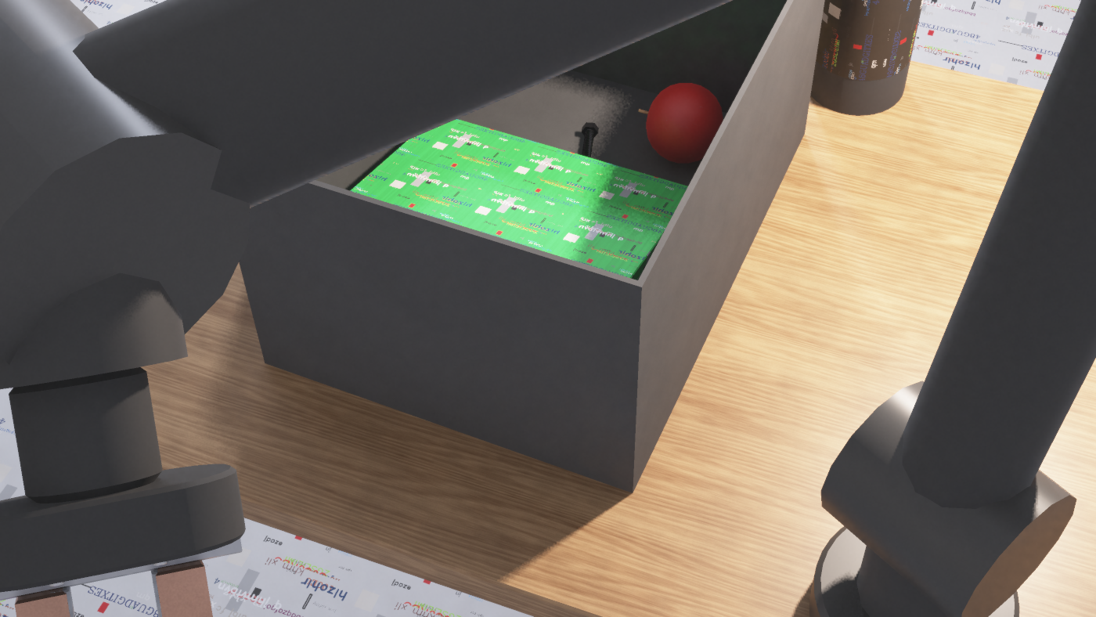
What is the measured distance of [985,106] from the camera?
1327 millimetres

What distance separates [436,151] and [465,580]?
34.4 cm

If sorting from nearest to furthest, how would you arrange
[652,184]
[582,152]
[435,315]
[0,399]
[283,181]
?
1. [283,181]
2. [435,315]
3. [652,184]
4. [582,152]
5. [0,399]

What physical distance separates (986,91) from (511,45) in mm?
923

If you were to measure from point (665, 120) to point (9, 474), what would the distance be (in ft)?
3.555

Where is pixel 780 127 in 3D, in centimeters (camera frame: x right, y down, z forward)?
(18.1, -14.1, 118.4)

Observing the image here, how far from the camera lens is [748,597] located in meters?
1.018

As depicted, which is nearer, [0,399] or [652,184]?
[652,184]

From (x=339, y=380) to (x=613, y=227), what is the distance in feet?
0.763

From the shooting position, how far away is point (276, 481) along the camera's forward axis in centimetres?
108.5

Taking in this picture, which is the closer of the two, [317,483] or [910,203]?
[317,483]

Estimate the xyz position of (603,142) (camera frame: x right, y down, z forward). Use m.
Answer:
(0.047, -0.142, 1.301)

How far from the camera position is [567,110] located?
1.329m

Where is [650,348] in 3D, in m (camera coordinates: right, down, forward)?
(0.066, 0.025, 0.980)

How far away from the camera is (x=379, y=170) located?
45.61 inches

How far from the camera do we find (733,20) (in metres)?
1.247

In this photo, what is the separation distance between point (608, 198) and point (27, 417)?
0.690 meters

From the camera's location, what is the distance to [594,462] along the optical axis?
1065mm

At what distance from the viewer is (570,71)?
4.469ft

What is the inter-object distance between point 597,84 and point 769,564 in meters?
0.499

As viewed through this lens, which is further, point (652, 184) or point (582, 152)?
point (582, 152)

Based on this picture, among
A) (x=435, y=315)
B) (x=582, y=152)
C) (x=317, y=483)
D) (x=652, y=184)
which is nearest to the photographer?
(x=435, y=315)

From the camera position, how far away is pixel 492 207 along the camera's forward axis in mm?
1129
